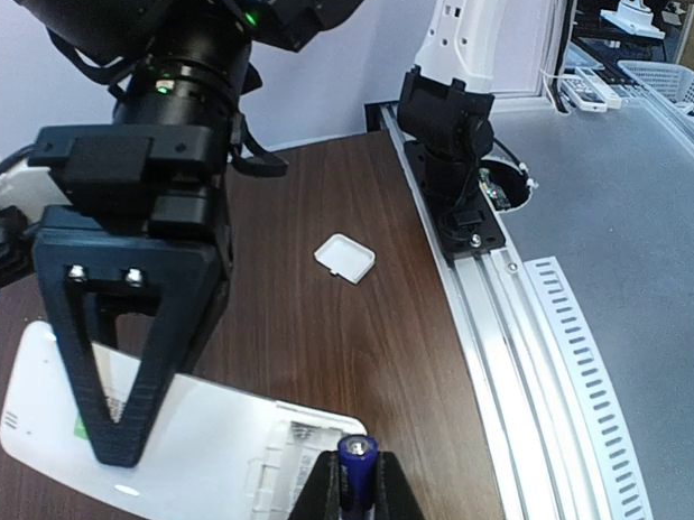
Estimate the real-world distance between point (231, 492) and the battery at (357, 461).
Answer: around 5.3 cm
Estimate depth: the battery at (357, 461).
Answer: around 8.4 cm
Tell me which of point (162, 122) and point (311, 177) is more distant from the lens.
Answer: point (311, 177)
